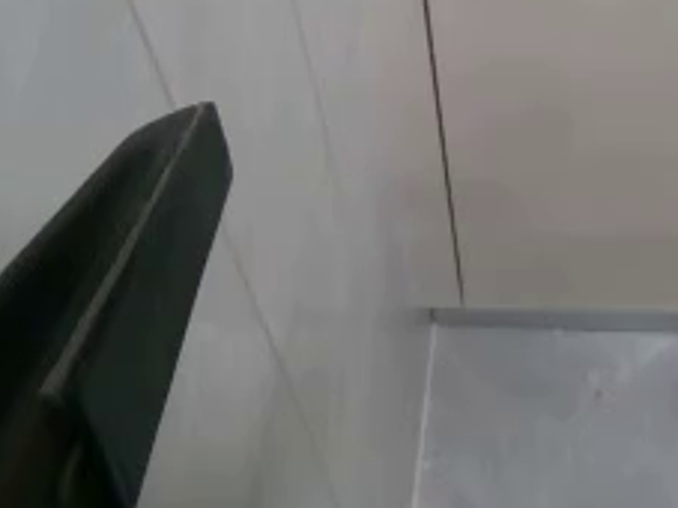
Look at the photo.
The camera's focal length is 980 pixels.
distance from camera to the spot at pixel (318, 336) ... 42.3 centimeters
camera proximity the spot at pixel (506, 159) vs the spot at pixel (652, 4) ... the spot at pixel (652, 4)
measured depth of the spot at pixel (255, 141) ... 31.8 centimeters
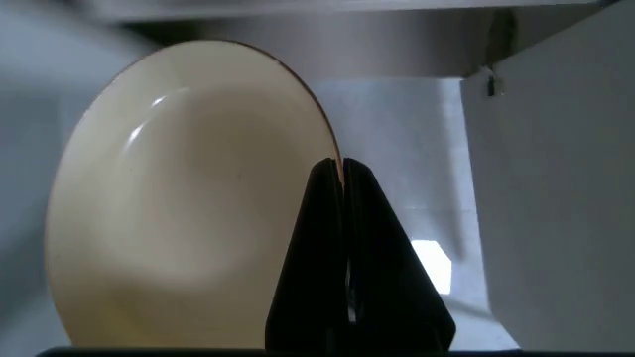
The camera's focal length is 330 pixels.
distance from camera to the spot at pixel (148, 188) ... 16.9 centimeters
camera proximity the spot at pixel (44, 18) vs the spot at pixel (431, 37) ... the spot at pixel (44, 18)
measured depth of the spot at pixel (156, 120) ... 17.1 centimeters
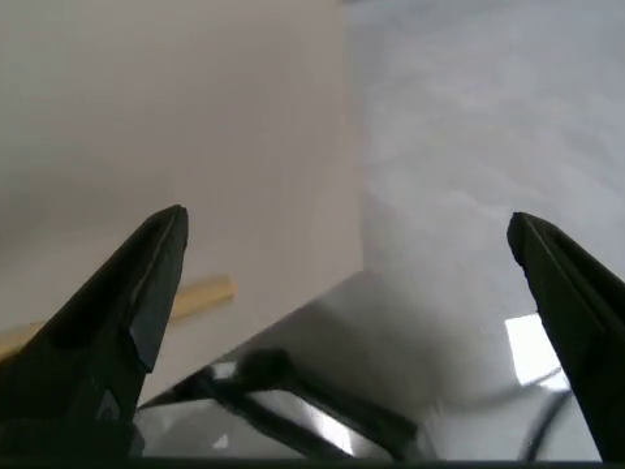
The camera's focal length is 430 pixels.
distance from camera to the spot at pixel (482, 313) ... 67.3 centimeters
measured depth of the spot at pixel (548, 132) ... 63.6 centimeters
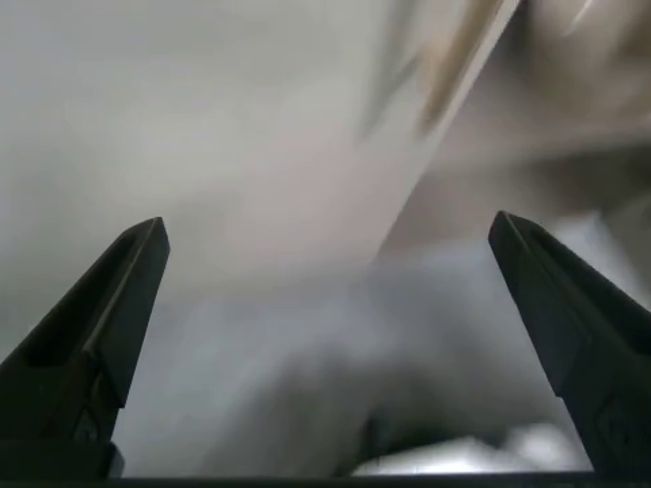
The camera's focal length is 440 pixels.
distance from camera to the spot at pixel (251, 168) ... 28.1 centimeters
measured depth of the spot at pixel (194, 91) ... 19.9 centimeters
